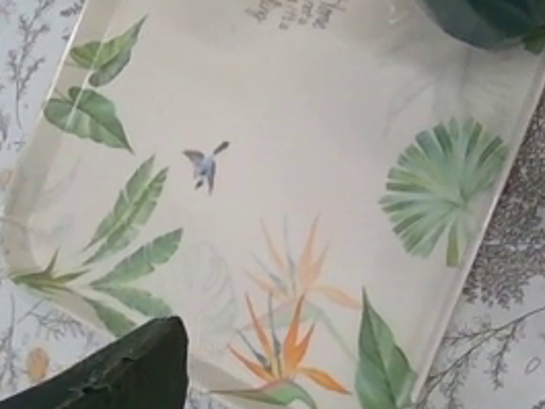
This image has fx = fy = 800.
Locate a leaf-print tray with one point. If it isn't there, say "N/A". (x=274, y=126)
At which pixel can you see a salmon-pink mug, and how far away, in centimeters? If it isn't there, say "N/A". N/A
